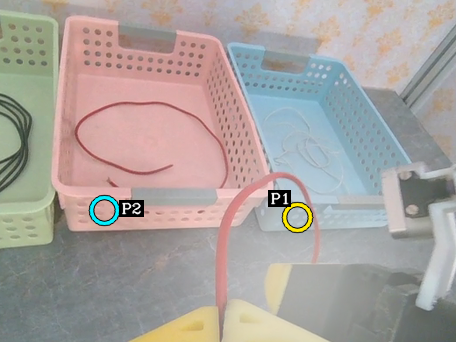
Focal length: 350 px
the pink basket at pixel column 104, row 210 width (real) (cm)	21
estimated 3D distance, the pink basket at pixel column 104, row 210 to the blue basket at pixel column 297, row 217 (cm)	21
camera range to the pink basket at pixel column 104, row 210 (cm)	33
